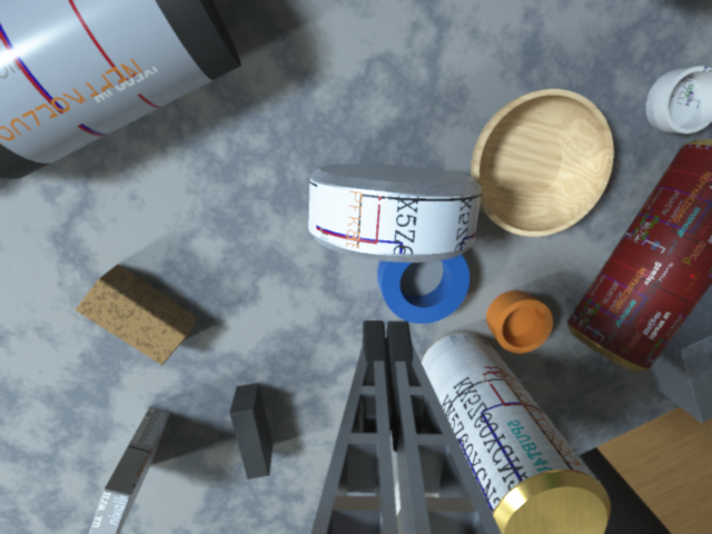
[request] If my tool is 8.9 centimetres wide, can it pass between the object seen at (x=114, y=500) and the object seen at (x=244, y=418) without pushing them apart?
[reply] nope
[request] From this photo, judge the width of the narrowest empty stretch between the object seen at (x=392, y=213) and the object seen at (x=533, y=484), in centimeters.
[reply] 7.4
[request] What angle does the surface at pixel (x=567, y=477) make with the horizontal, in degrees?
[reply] 46
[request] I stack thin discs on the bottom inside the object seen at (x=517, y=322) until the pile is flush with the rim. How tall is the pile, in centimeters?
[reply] 1.4
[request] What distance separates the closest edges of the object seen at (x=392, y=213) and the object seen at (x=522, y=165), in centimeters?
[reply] 0.8
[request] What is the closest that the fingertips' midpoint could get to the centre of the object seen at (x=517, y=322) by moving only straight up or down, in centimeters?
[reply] 12.9
